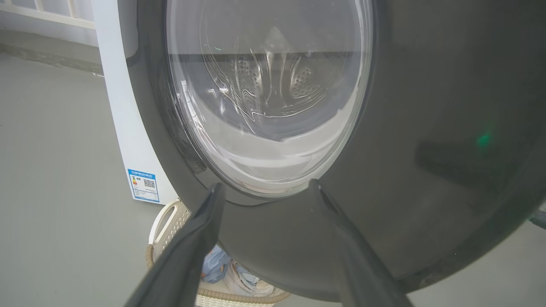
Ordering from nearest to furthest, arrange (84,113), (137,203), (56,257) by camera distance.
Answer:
1. (56,257)
2. (137,203)
3. (84,113)

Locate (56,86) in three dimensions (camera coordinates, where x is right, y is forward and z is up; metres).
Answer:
(-0.972, 0.901, 0.276)

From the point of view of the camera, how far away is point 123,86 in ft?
1.237

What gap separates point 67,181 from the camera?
0.573m

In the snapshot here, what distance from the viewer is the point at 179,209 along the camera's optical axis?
0.466m

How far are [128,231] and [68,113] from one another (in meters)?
0.643

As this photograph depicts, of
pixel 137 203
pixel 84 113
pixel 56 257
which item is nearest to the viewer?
pixel 56 257

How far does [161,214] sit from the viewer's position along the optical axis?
1.333 feet

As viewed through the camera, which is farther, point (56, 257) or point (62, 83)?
point (62, 83)

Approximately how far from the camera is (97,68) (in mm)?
937

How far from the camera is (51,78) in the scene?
0.937 m

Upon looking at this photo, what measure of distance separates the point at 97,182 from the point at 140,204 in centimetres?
15.4

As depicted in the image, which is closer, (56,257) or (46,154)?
(56,257)

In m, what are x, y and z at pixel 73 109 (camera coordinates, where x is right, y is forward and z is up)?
(-0.802, 0.817, 0.156)

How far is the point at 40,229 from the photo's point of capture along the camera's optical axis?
45.7 cm

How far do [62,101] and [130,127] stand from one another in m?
0.731

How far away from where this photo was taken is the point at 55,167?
59.8 centimetres

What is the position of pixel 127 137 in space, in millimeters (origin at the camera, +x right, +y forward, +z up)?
(-309, 443, 21)

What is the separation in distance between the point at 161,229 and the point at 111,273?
160 millimetres

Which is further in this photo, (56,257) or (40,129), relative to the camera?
(40,129)

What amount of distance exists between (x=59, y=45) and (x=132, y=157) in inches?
38.36

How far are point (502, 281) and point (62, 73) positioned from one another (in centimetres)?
197.5

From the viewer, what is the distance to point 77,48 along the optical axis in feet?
3.098
